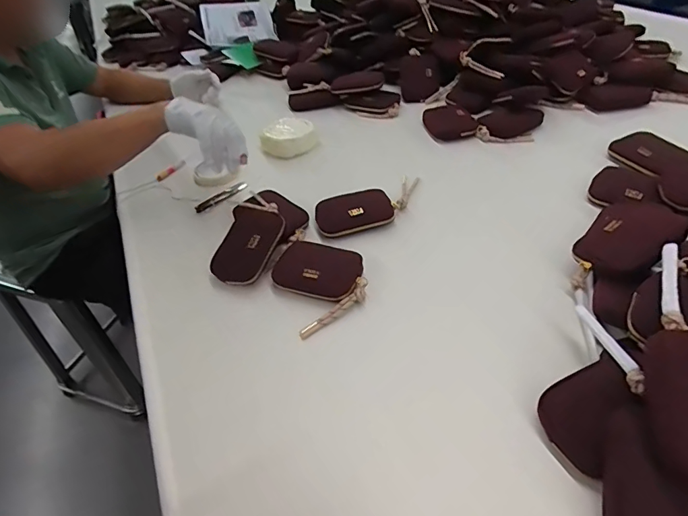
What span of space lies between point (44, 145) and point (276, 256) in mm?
393

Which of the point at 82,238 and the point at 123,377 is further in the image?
the point at 123,377

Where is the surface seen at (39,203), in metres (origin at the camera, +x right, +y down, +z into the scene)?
(-0.601, -0.108, 0.871)

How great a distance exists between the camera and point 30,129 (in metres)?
0.64

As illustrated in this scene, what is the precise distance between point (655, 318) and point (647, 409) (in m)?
0.10

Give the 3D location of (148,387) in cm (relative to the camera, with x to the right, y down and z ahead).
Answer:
(-22.7, 15.0, 51.3)

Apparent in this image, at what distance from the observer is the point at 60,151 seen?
2.246 feet

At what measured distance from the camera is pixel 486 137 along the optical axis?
0.83 m

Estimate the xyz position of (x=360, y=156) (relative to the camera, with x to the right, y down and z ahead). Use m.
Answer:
(0.031, -0.189, 0.821)

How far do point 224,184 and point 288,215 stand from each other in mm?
225

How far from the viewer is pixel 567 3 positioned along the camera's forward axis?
109.2 centimetres

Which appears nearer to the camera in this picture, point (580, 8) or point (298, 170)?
point (298, 170)

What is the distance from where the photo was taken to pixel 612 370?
405 mm

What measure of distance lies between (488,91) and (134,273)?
74.2cm

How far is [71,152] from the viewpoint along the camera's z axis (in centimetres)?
68.4

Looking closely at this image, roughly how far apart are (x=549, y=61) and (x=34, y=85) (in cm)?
103.7

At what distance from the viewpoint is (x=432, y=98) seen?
0.98 m

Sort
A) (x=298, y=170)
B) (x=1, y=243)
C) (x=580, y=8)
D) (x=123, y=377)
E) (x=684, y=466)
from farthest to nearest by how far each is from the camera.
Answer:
(x=123, y=377) > (x=580, y=8) > (x=1, y=243) > (x=298, y=170) > (x=684, y=466)

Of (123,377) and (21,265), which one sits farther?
(123,377)

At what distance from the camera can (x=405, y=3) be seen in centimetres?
109.2

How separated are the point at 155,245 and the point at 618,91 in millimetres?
918

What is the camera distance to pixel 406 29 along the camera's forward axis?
3.596 ft

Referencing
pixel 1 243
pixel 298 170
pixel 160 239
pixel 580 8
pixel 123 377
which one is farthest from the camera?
pixel 123 377
